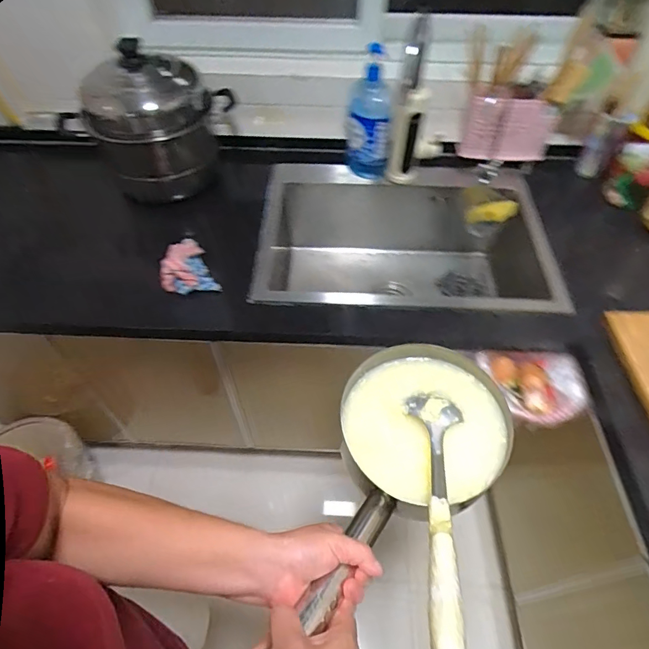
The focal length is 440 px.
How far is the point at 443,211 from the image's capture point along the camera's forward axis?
1045mm

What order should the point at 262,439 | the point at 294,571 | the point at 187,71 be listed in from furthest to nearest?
the point at 262,439, the point at 187,71, the point at 294,571

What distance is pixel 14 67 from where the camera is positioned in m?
1.01

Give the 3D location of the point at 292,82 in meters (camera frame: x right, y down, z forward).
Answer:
(-0.073, -0.545, 0.986)

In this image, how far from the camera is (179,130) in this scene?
2.754ft

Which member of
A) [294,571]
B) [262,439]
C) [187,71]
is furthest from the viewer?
[262,439]

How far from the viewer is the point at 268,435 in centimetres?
121.3

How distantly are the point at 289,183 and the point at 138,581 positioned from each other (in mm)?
844

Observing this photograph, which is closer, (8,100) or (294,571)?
(294,571)

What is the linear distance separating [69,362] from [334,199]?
759mm

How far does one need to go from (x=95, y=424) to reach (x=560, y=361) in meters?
1.13

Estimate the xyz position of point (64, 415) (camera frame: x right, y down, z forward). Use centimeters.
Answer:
(-68.1, 23.9, 115.2)

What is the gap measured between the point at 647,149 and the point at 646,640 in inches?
42.77

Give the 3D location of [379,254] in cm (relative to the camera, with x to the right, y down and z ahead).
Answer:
(14.1, -17.9, 112.2)

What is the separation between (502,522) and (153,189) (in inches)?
54.38

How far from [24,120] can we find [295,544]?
1.23 meters

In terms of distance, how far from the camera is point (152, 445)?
1.32 meters

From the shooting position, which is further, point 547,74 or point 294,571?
point 547,74

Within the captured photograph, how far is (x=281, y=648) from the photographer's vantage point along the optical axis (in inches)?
12.57

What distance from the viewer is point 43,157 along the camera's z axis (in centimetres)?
115.1

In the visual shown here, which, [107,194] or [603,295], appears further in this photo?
[107,194]

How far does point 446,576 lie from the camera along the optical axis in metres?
0.38

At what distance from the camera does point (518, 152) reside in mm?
959
